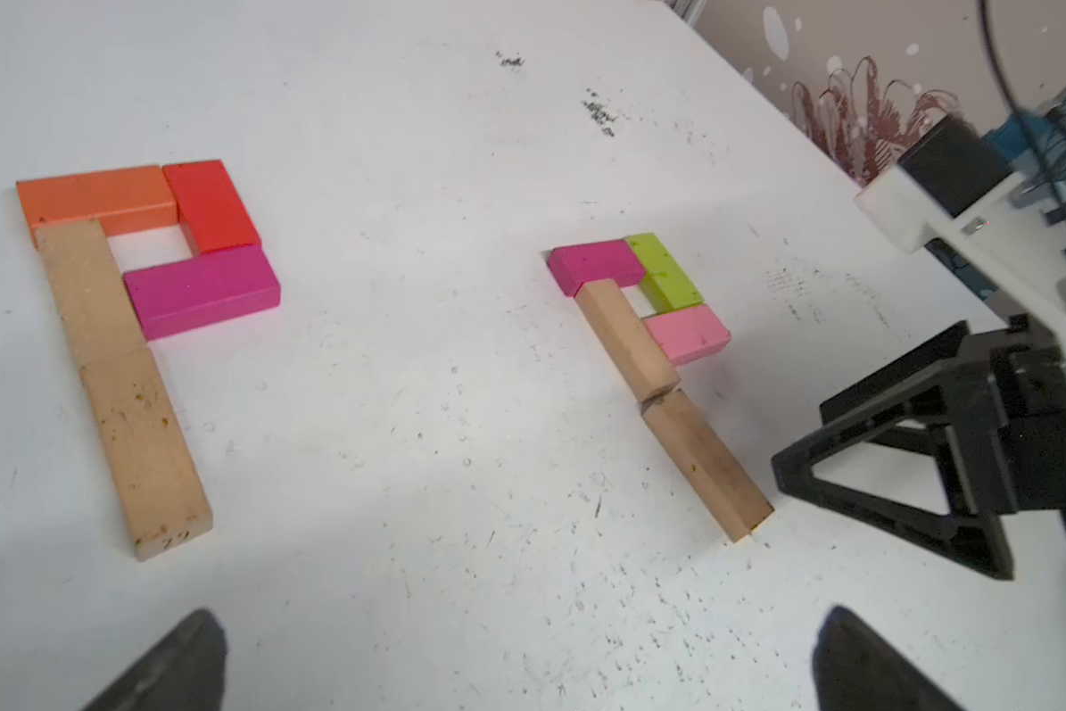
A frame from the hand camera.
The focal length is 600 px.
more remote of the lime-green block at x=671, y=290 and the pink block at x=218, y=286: lime-green block
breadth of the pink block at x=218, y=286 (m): 0.03
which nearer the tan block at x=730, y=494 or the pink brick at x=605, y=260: tan block
